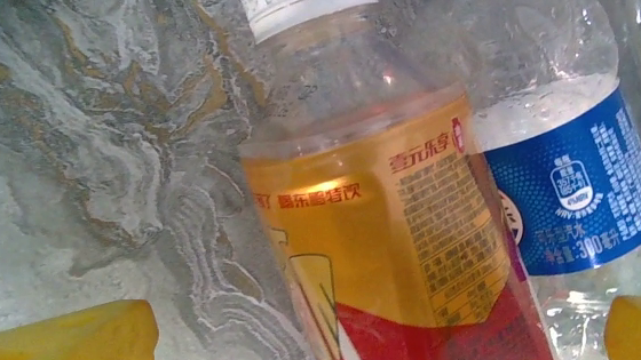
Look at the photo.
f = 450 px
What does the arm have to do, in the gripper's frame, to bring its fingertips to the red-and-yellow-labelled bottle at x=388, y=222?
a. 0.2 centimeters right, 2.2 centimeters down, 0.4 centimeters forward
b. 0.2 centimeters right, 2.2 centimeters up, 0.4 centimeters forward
b
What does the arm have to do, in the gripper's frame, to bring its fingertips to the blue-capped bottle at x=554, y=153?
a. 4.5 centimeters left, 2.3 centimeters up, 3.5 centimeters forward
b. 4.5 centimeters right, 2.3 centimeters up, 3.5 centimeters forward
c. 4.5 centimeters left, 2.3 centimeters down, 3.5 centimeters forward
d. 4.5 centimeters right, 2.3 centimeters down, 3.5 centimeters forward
b
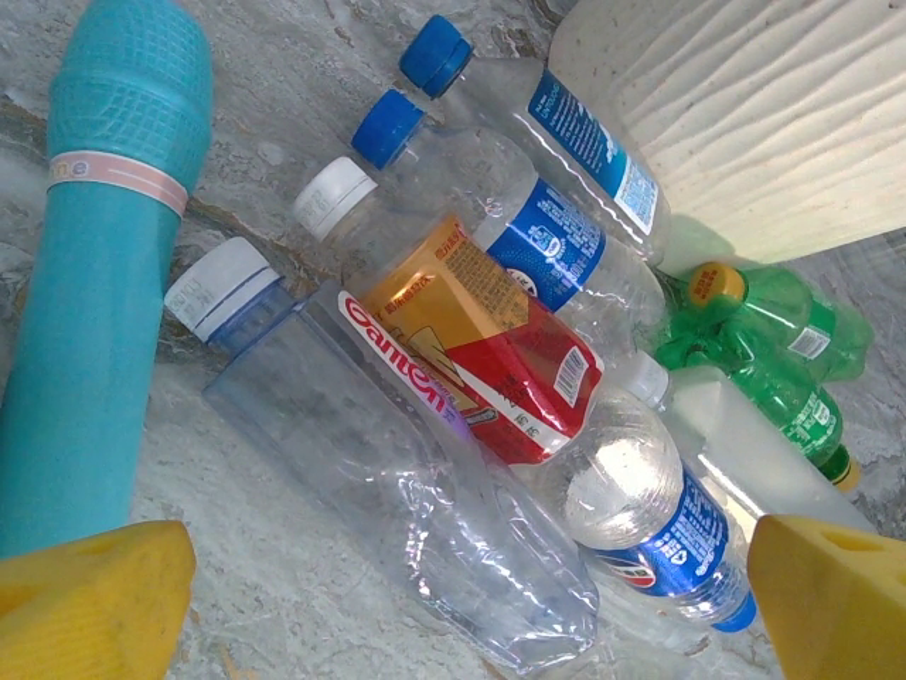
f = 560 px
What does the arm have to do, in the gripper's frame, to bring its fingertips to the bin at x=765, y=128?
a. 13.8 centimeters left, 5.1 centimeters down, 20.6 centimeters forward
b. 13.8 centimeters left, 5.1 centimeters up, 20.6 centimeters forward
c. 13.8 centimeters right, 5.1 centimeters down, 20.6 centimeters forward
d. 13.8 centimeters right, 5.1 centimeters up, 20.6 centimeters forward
d
